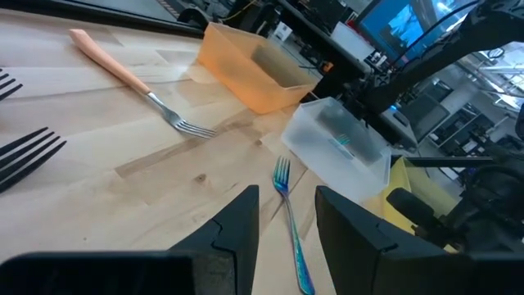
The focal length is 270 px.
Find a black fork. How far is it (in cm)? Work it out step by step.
Position in the image: (19, 165)
Edges: (15, 140), (35, 170)
Size in pixels = √((35 − 15)² + (170 − 140)²) = 36 px
Physical size ≈ 2.5 cm
Distance from the camera = focal length × physical size / size in pixels = 270 × 2.5 / 36 = 18.8 cm
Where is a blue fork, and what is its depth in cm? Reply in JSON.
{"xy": [281, 174], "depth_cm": 36.8}
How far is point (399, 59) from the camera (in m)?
1.060
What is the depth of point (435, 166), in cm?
61.9
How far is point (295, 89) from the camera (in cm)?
51.2
